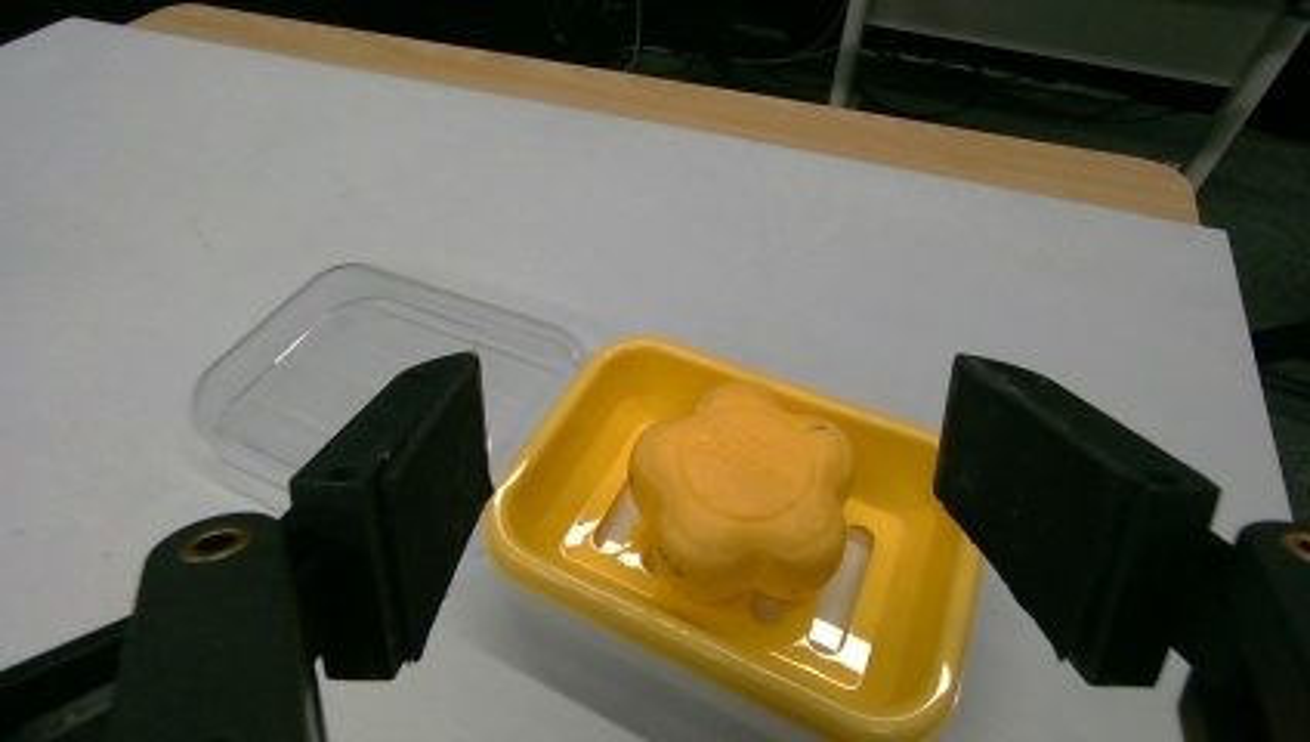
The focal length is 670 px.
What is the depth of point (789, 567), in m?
0.171
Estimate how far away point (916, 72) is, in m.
1.630
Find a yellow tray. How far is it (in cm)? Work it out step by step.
Location: (854, 666)
Opposite edges: (548, 419), (968, 629)
Size in pixels = √((968 - 548)² + (629 - 419)²) = 470 px
Physical size ≈ 12.7 cm
Depth = focal length · physical size / size in pixels = 670 · 12.7 / 470 = 18.1 cm
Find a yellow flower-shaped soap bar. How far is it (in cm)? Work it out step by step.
Location: (743, 468)
Opposite edges: (634, 491), (848, 491)
Size in pixels = 848 - 634 = 214 px
Physical size ≈ 5.9 cm
Depth = focal length · physical size / size in pixels = 670 · 5.9 / 214 = 18.5 cm
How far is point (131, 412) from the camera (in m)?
0.259
